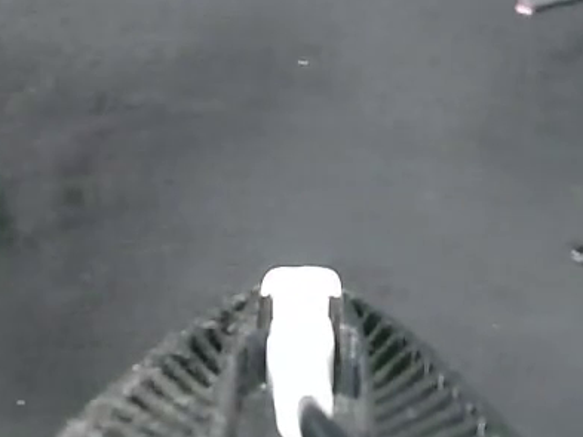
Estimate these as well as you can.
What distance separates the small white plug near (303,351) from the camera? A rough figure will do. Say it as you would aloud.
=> Twelve centimetres.
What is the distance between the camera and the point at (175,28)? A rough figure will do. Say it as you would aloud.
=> Twenty centimetres.
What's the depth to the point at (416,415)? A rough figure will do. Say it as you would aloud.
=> Nine centimetres.
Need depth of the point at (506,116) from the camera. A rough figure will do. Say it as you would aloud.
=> Twenty centimetres.
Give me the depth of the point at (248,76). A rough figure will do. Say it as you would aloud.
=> Twenty-one centimetres.
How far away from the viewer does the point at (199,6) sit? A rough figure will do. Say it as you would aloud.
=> Twenty centimetres.
